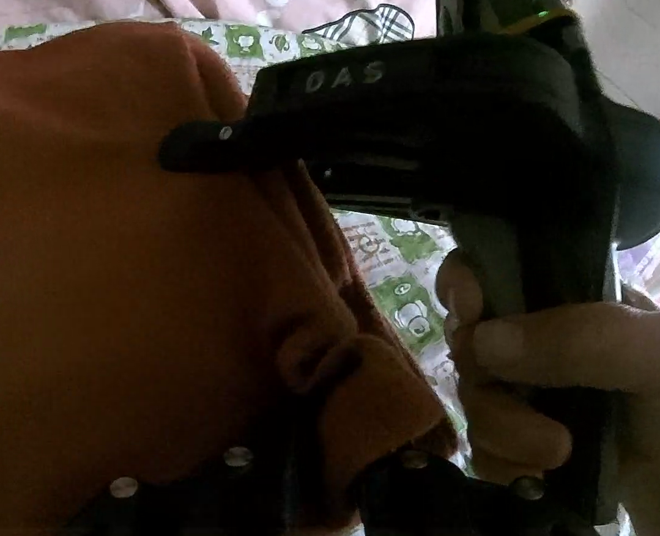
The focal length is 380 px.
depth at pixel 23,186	0.095 m
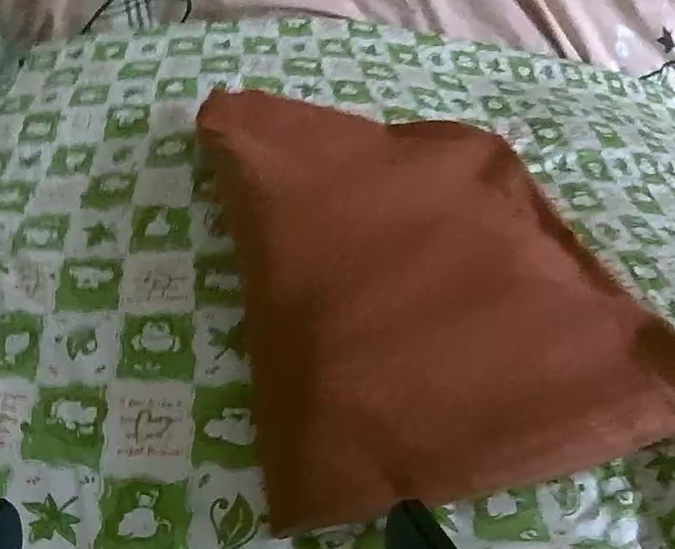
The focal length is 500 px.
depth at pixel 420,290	0.235 m
